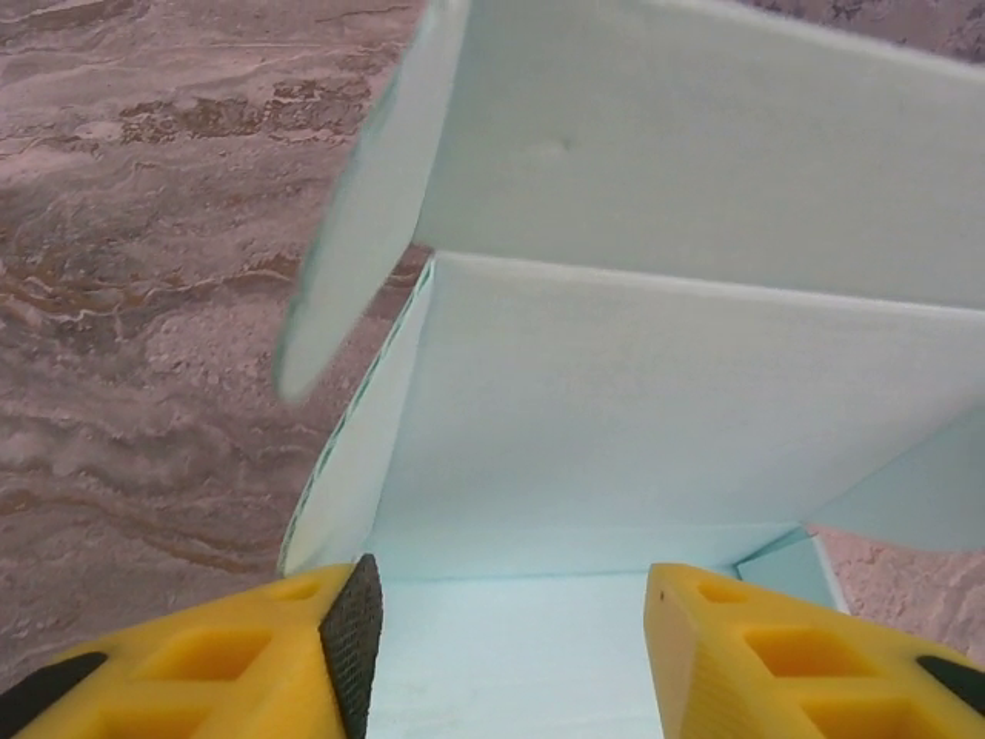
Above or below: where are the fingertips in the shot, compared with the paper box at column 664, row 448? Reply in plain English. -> The fingertips appear below the paper box at column 664, row 448 in the shot.
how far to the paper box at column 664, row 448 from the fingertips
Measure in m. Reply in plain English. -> The separation between the fingertips and the paper box at column 664, row 448 measures 0.062 m.
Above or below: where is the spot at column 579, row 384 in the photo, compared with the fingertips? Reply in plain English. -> The spot at column 579, row 384 appears above the fingertips in the photo.
